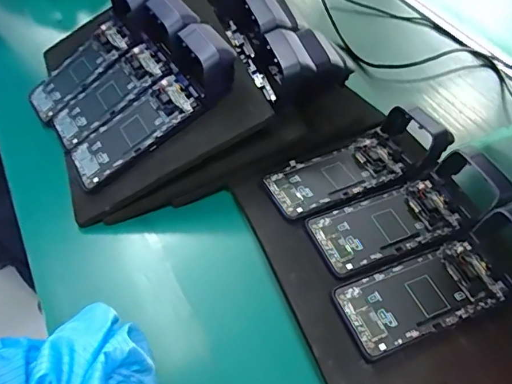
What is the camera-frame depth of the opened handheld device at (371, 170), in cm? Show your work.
Opposite edges: (279, 208), (441, 123)
True size across the line of sight ≈ 21.3 cm
Size in the image = √((441 − 279)² + (208 − 123)²) = 183 px
Focal length ≈ 450 px
Depth = focal length × true size / size in the image = 450 × 21.3 / 183 = 52.4 cm
